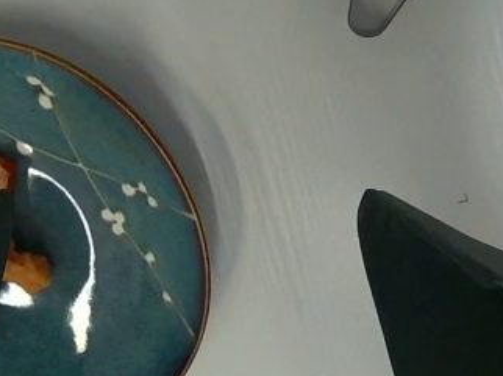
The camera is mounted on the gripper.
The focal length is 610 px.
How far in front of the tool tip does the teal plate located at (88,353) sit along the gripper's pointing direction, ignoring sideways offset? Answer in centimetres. Along where the gripper points, the separation between its tips and the teal plate located at (88,353) is 3.2 centimetres.
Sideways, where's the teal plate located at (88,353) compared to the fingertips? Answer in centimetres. I need to move sideways to line up with the teal plate located at (88,353), and the move is 5.1 centimetres left.
